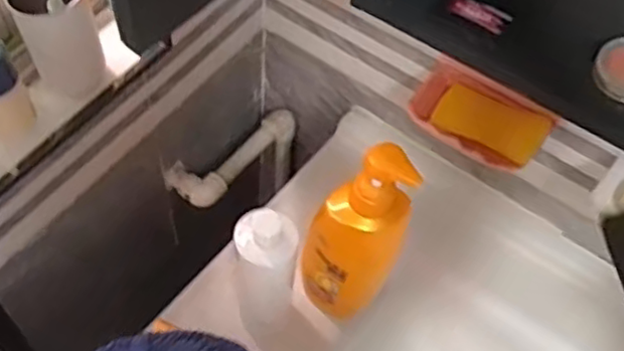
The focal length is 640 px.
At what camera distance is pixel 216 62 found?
82.9cm

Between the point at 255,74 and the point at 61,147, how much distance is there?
1.195 ft

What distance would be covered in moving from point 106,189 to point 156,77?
0.153 m

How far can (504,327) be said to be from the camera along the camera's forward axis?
81.8cm

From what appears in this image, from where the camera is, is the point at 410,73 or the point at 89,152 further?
the point at 410,73

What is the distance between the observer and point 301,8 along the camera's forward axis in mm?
802

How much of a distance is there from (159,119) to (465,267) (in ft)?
1.362

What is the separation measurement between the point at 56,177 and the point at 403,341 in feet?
1.510

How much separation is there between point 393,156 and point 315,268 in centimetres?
18.4

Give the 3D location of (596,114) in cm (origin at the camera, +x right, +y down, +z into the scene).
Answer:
(23.2, -4.7, 59.5)

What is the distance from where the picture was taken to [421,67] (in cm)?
76.5

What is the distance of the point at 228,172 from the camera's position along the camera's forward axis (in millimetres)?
890

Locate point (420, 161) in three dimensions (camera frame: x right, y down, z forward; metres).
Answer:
(0.128, -0.014, 0.841)

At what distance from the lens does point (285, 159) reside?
102.2 cm

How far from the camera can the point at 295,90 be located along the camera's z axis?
3.105ft

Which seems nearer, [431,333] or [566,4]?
[566,4]

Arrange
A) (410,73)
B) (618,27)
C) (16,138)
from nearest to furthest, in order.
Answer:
(618,27)
(16,138)
(410,73)

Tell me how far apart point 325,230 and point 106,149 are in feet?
0.912

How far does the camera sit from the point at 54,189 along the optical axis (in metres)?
0.673

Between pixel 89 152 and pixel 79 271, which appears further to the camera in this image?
pixel 79 271

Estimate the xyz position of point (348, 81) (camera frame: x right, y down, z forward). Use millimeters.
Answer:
(41, -117, 867)

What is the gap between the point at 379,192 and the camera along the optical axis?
564 millimetres

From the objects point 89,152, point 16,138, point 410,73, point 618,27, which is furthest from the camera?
point 410,73
